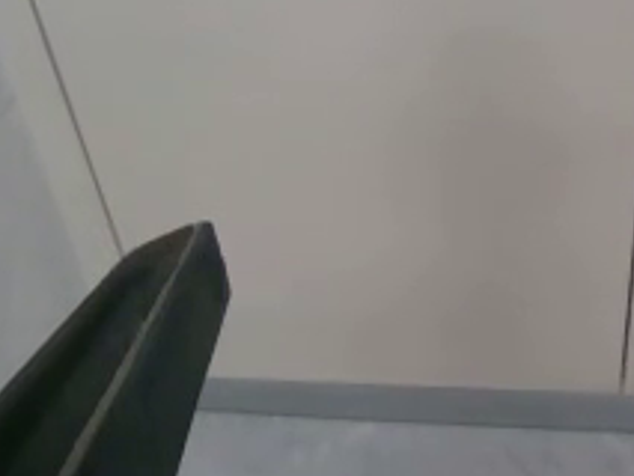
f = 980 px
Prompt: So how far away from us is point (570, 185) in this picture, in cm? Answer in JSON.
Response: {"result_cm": 70.0}

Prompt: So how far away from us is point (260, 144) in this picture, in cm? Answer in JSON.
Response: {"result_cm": 73.8}

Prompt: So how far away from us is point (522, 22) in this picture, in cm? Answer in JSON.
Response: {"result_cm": 62.5}

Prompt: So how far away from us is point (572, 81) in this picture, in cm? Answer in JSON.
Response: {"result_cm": 64.5}

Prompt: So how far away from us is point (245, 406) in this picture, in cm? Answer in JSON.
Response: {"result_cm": 102.6}

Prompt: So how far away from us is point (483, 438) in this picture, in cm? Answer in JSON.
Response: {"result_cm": 96.0}

